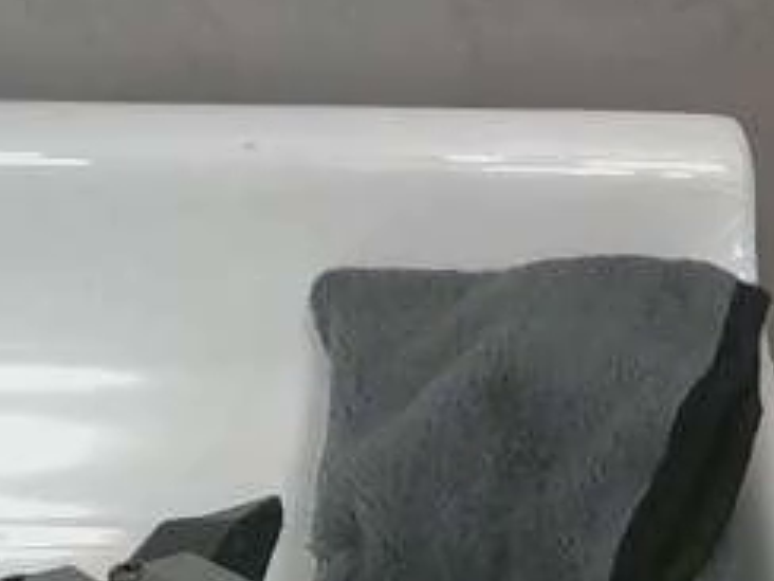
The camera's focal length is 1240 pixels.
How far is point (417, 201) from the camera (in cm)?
29.0
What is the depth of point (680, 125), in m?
0.31
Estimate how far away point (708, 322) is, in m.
0.25
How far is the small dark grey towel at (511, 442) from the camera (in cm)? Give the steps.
Real size ≈ 8.3 cm
Opposite edges: (326, 440), (748, 445)
Apparent size = √((748 − 326)² + (445 − 440)²) = 422 px
Distance = focal length × real size / apparent size = 1240 × 8.3 / 422 = 24.4 cm
